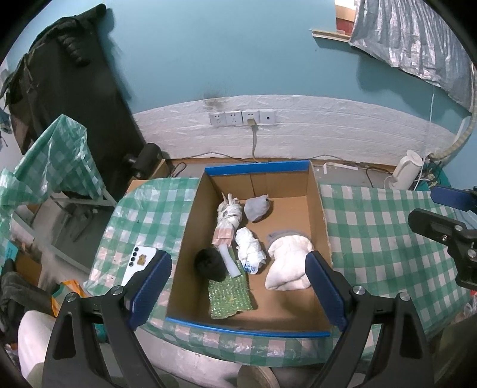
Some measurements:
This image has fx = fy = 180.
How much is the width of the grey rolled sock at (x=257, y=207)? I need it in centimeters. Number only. 5.7
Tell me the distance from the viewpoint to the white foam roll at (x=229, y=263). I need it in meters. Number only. 0.323
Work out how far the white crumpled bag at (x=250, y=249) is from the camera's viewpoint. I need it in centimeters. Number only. 31.6
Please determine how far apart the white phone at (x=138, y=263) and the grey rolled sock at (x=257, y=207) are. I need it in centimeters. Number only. 31.3
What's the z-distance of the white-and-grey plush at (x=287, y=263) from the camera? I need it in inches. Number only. 10.6
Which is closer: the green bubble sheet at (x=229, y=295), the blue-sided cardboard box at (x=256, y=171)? green bubble sheet
